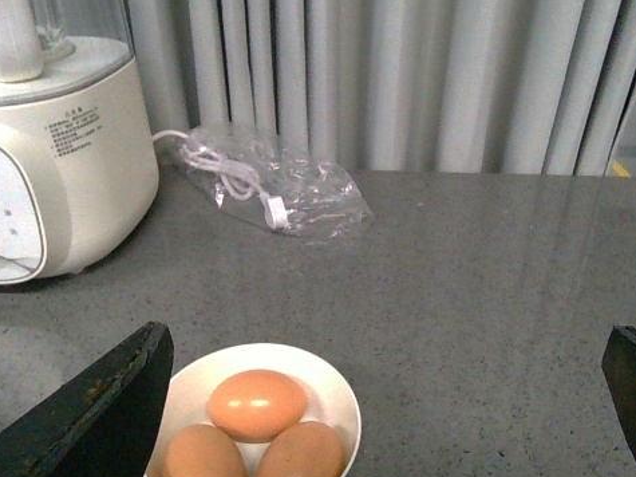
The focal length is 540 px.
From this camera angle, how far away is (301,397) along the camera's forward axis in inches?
12.88

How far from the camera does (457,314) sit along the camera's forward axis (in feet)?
1.43

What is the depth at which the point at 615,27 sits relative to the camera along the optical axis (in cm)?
56.5

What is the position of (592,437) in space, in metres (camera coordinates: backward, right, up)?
(-0.335, 0.175, -0.127)

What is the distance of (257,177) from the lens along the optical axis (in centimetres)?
56.9

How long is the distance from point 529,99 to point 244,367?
483 millimetres

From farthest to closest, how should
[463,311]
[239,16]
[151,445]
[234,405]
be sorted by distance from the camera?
[239,16] → [463,311] → [234,405] → [151,445]

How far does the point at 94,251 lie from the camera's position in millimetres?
459

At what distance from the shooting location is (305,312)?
43.9 centimetres

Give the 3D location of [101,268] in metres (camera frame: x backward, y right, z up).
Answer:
(-0.491, -0.197, -0.027)

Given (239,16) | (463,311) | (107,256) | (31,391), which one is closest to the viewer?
(31,391)

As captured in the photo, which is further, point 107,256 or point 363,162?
point 363,162

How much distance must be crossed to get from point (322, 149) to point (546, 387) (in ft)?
1.30

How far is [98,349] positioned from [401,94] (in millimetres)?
427

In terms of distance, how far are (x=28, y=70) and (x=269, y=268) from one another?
0.25 metres

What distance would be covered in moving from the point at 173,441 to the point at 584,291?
361 mm

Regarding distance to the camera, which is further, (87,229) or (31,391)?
(87,229)

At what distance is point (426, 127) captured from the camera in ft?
2.20

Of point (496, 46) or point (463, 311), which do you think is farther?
point (496, 46)

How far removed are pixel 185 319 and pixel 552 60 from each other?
18.90 inches

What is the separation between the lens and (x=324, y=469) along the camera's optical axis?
10.93 inches

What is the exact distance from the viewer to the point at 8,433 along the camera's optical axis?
74 millimetres

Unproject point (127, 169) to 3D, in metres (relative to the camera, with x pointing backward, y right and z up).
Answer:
(-0.477, -0.169, 0.062)
